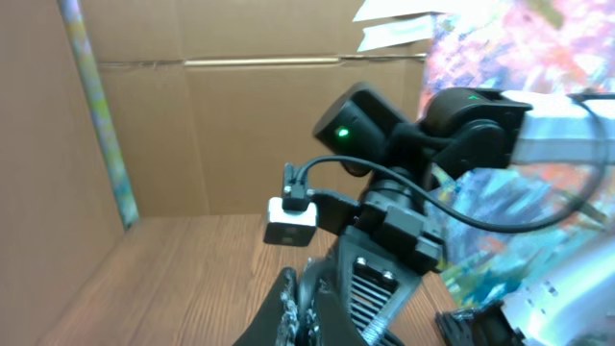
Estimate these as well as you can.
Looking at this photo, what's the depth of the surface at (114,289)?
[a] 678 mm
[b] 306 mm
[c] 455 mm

a

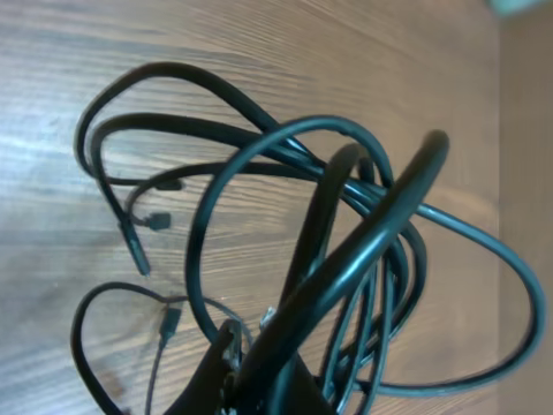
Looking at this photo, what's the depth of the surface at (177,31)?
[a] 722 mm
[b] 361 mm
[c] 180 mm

b

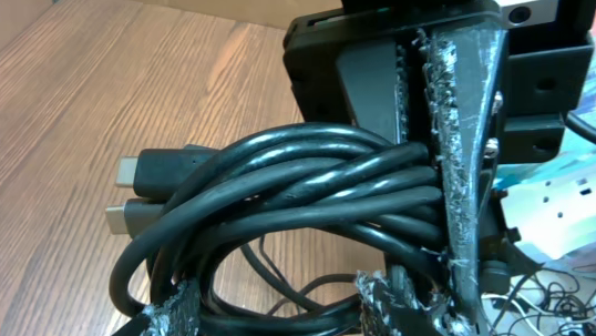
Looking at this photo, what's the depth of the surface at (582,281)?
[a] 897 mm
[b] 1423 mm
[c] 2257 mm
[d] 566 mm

b

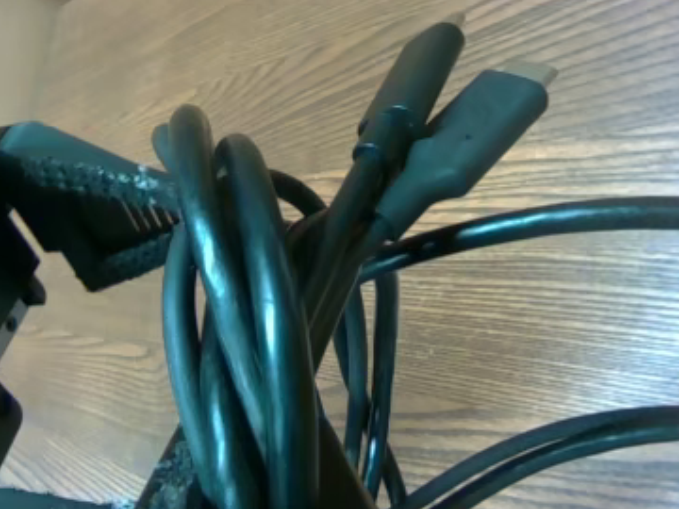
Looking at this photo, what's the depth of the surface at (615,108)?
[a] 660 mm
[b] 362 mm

b

